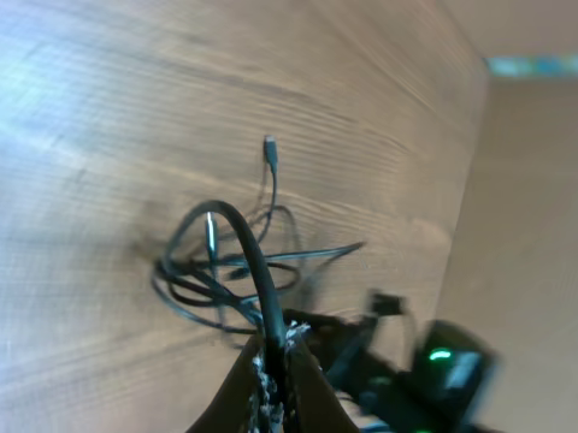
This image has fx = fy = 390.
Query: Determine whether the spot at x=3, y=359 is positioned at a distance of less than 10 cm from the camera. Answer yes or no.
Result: No.
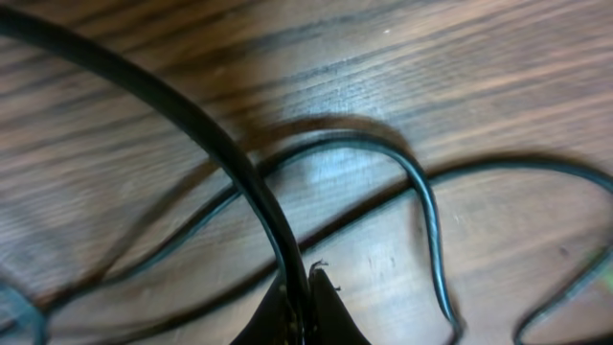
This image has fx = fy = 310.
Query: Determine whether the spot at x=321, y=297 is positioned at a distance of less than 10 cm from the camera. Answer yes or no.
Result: Yes.
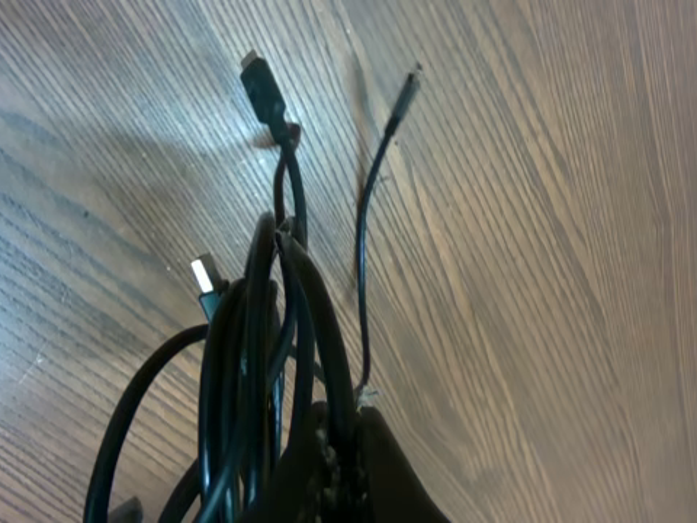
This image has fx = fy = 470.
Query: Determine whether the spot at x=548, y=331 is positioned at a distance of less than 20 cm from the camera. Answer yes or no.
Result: No.
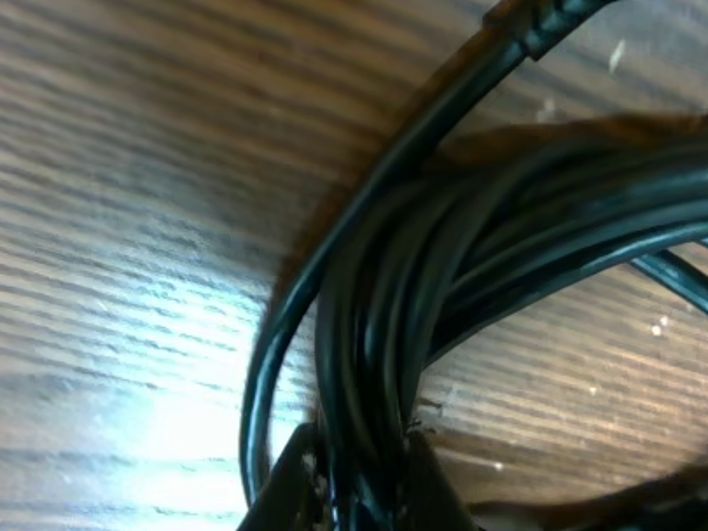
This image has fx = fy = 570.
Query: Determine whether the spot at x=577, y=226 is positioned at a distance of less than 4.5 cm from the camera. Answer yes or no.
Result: No.
